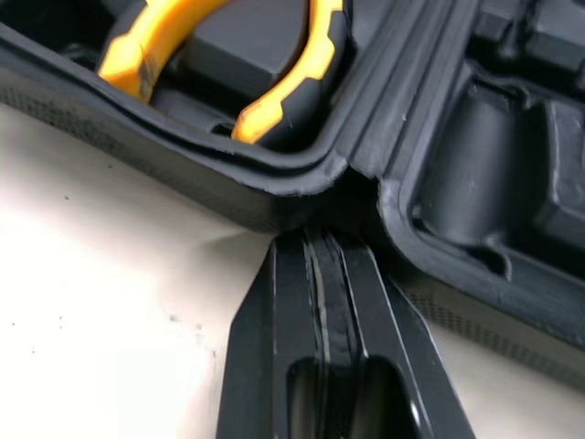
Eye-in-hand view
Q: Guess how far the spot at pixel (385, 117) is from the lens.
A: Around 0.080 m.
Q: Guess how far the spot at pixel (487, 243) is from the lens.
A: Around 0.081 m.
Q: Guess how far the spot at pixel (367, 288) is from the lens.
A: Around 0.063 m.
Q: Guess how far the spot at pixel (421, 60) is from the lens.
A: Around 0.093 m.
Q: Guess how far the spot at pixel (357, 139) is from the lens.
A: Around 0.075 m.
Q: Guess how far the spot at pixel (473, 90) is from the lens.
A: Around 0.123 m.
